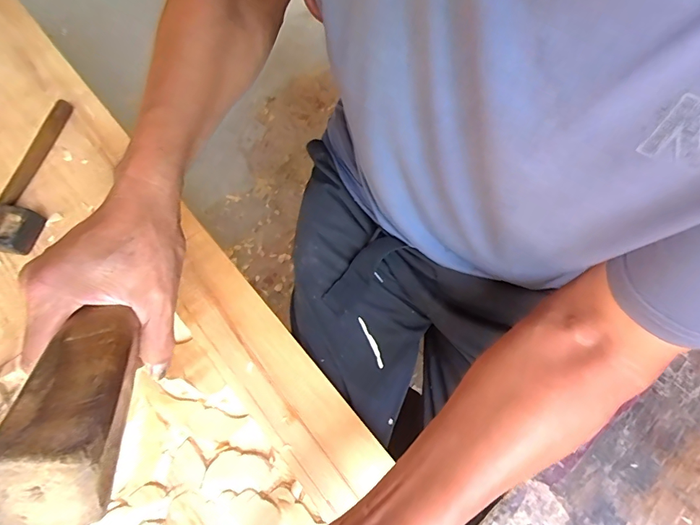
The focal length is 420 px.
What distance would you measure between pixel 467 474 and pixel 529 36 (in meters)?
0.244

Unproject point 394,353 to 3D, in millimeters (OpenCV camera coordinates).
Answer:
(52, 106, 482)

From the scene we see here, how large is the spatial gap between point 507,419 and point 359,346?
0.205 meters

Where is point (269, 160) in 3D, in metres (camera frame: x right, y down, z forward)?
(-0.240, -0.306, 1.273)

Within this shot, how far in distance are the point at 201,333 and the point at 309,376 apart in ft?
0.407

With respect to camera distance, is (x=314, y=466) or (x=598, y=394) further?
(x=314, y=466)

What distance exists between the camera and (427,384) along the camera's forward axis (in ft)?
1.762

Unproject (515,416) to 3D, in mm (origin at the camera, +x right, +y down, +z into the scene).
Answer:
(108, 100, 267)

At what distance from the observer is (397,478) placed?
0.896 feet

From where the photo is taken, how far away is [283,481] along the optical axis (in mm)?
387

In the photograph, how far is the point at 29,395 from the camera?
21.3cm

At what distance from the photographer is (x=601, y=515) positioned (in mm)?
398

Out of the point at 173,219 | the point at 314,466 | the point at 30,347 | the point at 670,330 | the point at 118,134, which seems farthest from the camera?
the point at 118,134

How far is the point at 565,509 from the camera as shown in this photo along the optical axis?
1.321 ft

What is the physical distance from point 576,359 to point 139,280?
297 millimetres

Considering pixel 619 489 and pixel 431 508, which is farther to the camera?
pixel 619 489

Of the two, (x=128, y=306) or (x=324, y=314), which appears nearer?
(x=128, y=306)

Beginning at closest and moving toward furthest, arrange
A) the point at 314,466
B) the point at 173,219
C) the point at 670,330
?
the point at 670,330 → the point at 173,219 → the point at 314,466

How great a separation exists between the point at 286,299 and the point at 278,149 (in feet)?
1.614

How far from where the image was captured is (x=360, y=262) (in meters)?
0.445

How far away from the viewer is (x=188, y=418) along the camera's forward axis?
1.359 feet

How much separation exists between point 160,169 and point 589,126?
0.906 feet

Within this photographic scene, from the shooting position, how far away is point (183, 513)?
38.1 centimetres
